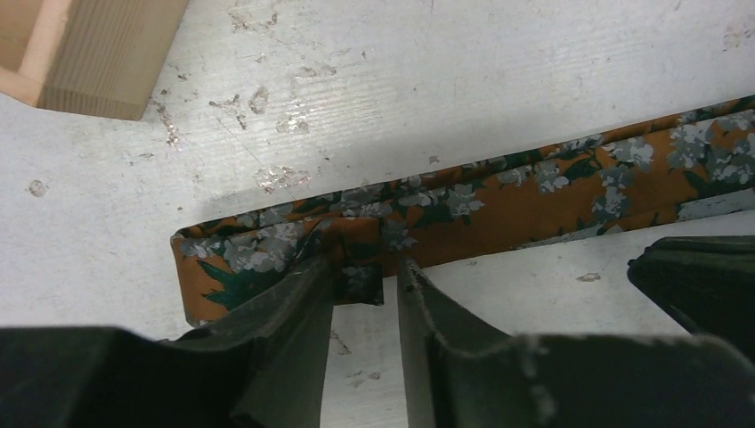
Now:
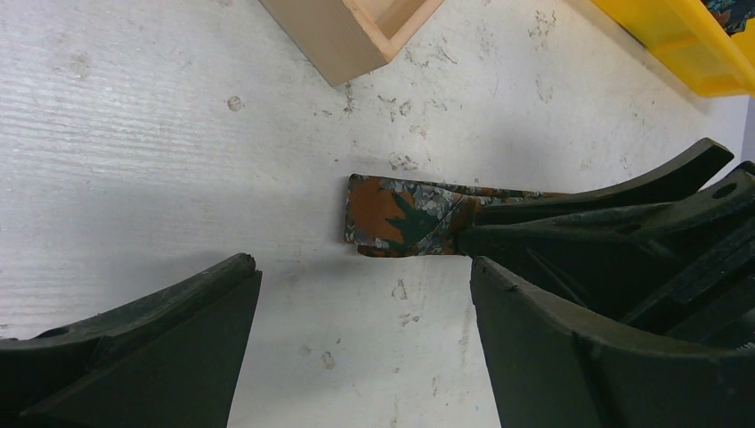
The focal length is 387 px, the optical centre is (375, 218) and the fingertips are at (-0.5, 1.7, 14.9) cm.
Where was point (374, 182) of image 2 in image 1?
[178, 249]
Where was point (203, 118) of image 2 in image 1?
[13, 215]
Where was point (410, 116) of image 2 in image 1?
[272, 108]
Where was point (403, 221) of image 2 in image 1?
[223, 293]
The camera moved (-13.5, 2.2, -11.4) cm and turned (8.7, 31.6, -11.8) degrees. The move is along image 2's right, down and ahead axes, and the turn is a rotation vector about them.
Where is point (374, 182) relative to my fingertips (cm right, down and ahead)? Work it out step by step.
Match in image 1: (178, 249)
Lens distortion: small
With the camera's turn undone = (178, 249) rotated by (-8.7, -31.6, 11.8) degrees = (-284, 249)
Shift in x = -284 - 374 = -658 px
Pixels from centre = -284 - 375 = -659 px
Depth = (focal length * move right - pixels from centre * move ahead) / shift = (387 * (-13.5) - (-659) * (-11.4)) / (-658) = (-5224.5 - 7512.6) / (-658) = -12737.1 / (-658) = 19.4 cm
Right of the camera = (x - centre x) * depth / focal length = (374 - 375) * 19.4 / 387 = -0.1 cm
Down from the camera = (y - centre y) * depth / focal length = (182 - 218) * 19.4 / 387 = -1.8 cm
Offset = (right, down, depth) - fingertips = (-0.1, -1.8, 19.4) - (-0.5, 1.7, 14.9) = (0.4, -3.5, 4.5) cm
Between the fingers? no
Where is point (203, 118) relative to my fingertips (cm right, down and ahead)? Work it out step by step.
Match in image 1: (13, 215)
Lens distortion: small
With the camera's turn undone = (13, 215) rotated by (-8.7, -31.6, 11.8) degrees = (-987, 74)
Shift in x = -987 - 203 = -1190 px
Pixels from centre = -987 - 375 = -1362 px
Depth = (focal length * move right - pixels from centre * move ahead) / shift = (387 * (-13.5) - (-1362) * (-11.4)) / (-1190) = (-5224.5 - 15526.8) / (-1190) = -20751.3 / (-1190) = 17.4 cm
Right of the camera = (x - centre x) * depth / focal length = (203 - 375) * 17.4 / 387 = -7.7 cm
Down from the camera = (y - centre y) * depth / focal length = (118 - 218) * 17.4 / 387 = -4.5 cm
Offset = (right, down, depth) - fingertips = (-7.7, -4.5, 17.4) - (-0.5, 1.7, 14.9) = (-7.2, -6.2, 2.5) cm
Between the fingers? no
